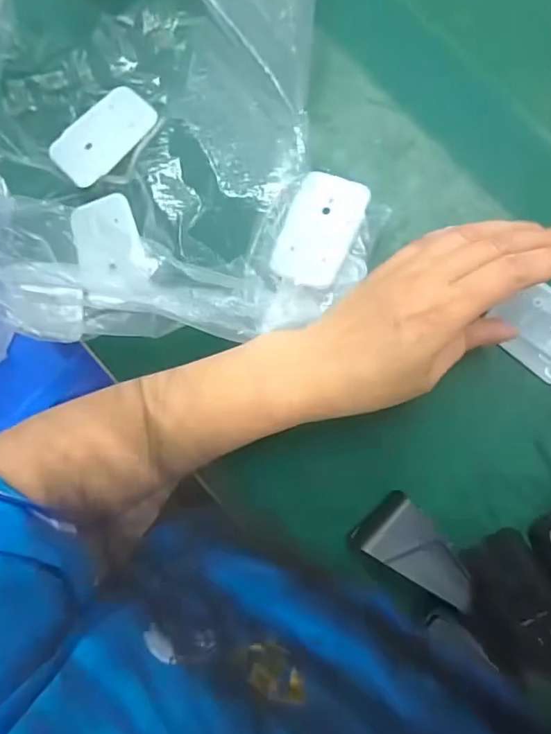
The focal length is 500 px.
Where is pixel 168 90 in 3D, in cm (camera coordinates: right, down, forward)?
(-6.9, -17.9, 32.1)

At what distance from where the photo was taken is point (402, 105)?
31.1 cm

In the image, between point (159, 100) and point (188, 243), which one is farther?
point (159, 100)

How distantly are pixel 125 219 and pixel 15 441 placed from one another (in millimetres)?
151

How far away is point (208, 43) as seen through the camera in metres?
0.311

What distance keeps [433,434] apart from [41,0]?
36.5 centimetres

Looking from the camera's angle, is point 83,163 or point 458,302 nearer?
point 458,302

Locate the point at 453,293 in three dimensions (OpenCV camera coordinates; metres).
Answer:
(0.082, -0.034, 0.234)

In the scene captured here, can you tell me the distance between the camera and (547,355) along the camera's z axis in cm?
29.6

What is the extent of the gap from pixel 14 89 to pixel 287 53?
0.618 ft

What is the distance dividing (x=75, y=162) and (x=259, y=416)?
0.207 metres

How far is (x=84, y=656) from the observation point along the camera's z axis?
7.22 inches

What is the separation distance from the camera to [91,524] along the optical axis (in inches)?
10.12

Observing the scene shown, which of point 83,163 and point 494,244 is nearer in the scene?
point 494,244

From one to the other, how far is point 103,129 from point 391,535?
30.5 cm

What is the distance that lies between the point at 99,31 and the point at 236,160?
145 mm

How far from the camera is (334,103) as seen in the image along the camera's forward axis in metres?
0.308

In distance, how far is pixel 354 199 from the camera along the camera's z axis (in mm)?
304

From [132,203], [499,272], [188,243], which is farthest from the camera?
[132,203]

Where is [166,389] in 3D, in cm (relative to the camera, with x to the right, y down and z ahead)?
(-6.1, 1.3, 28.0)

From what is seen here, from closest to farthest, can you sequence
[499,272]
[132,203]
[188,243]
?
[499,272]
[188,243]
[132,203]

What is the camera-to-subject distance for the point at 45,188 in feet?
1.094

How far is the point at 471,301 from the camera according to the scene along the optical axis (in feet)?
0.759
